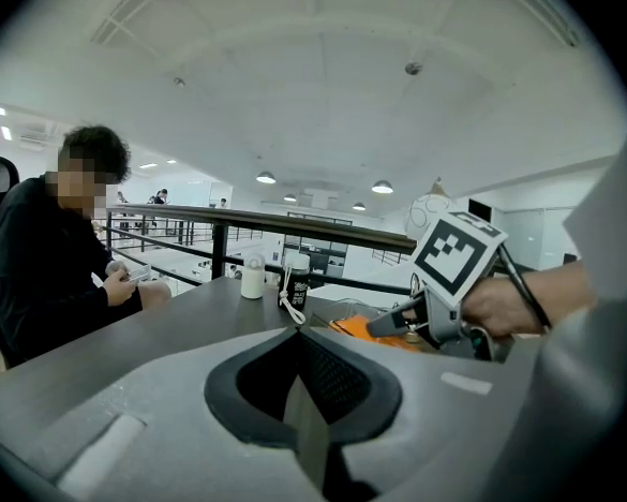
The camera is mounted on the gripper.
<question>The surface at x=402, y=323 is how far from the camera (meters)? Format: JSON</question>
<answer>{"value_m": 0.178}</answer>
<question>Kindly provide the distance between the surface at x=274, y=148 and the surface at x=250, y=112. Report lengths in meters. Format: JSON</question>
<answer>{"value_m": 1.292}</answer>
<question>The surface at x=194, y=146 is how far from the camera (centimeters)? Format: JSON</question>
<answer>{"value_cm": 264.8}</answer>
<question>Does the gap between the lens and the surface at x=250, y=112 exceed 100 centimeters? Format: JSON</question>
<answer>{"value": true}</answer>
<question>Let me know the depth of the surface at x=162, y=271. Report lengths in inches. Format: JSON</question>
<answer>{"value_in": 30.4}</answer>
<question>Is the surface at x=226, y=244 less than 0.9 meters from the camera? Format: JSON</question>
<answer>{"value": true}</answer>
